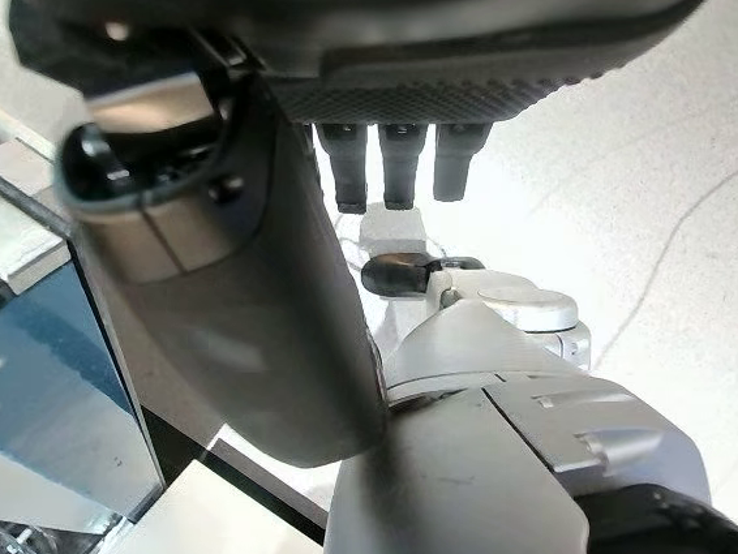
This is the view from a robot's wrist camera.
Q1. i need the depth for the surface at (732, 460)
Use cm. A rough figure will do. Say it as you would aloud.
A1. Sixty-five centimetres.

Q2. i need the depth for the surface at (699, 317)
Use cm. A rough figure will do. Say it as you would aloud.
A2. Sixty-one centimetres.

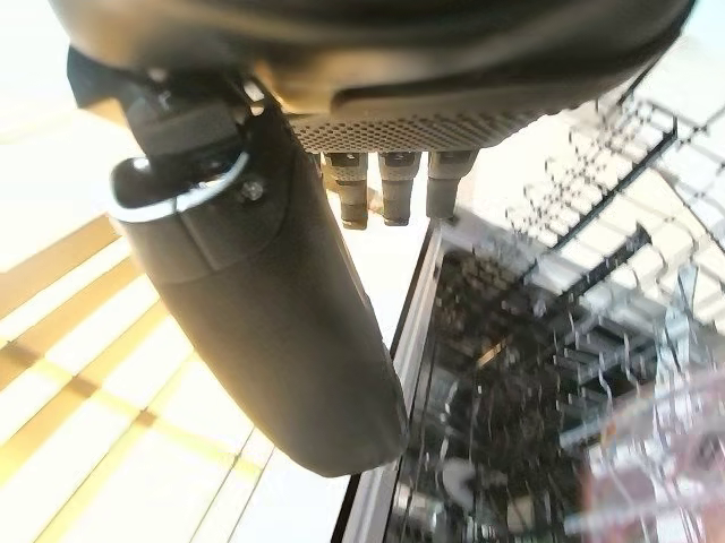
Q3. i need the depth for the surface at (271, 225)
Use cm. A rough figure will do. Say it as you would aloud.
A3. Five centimetres.

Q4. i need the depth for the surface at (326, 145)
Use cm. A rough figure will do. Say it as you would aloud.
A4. Eight centimetres.

